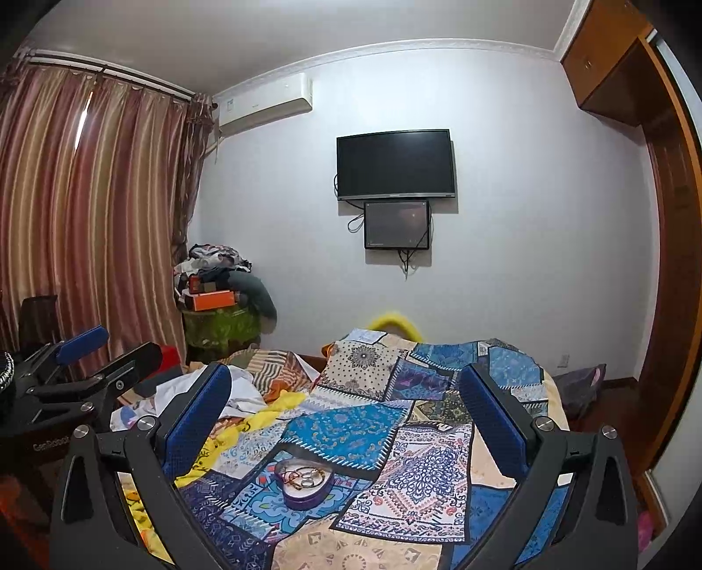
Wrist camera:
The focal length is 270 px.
Estimate depth: the tin at (303, 482). I need it in metres. Answer in JSON.
Answer:
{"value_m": 0.36}
Estimate the true distance between point (364, 300) and the tin at (303, 482). I need it in metres. Answer in JSON.
Answer:
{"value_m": 1.46}
How far is point (509, 179) from me, looking through this camera (metres)? Answer in JSON.
Answer:
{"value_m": 1.35}
Which of these two is further from the camera: point (230, 429), point (273, 245)? Answer in JSON.
Answer:
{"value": "point (273, 245)"}
Say which is more distant from the camera: point (314, 267) or point (431, 277). Answer in JSON.
Answer:
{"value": "point (314, 267)"}
Looking at this photo, what's the depth of point (364, 300) (metres)? Answer in JSON.
Answer:
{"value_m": 1.79}
Camera distance of point (516, 391) (metres)? Answer in JSON.
Answer:
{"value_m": 0.67}
What's the distance between point (230, 429) and point (516, 391) (metres)? Answer in JSON.
Answer:
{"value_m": 0.89}
